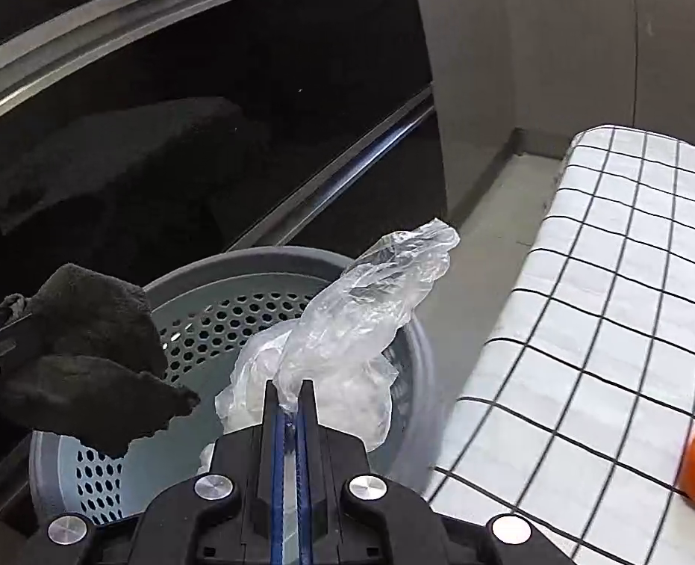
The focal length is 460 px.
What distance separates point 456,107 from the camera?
34.69 inches

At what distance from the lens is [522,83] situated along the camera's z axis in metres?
1.133

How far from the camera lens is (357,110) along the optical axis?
0.622 metres

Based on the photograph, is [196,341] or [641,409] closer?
[641,409]

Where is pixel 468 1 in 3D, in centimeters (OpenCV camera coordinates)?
(27.5, -59.1, 82.2)

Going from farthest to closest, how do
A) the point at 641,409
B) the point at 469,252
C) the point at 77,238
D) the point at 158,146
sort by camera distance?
the point at 469,252
the point at 158,146
the point at 77,238
the point at 641,409

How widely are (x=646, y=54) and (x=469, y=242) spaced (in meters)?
0.688

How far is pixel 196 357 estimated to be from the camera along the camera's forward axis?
38.9cm

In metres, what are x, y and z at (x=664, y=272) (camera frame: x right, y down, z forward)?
(0.242, -0.009, 0.287)

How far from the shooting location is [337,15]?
1.749 ft

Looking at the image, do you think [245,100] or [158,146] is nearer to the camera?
[158,146]

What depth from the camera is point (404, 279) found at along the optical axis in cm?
15.4

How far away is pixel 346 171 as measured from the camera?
0.650 m

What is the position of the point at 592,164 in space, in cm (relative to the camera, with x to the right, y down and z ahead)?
(24.9, -11.6, 40.5)

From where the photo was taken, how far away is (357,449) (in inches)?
3.76

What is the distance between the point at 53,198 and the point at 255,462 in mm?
341

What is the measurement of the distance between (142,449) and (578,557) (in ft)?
1.112

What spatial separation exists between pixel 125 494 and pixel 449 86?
0.858m

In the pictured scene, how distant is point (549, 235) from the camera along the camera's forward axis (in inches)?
13.39

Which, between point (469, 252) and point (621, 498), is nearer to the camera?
point (621, 498)

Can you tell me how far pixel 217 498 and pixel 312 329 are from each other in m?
0.076

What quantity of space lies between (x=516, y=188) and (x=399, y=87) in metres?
0.587

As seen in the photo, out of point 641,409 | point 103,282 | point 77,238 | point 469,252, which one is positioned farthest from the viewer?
point 469,252
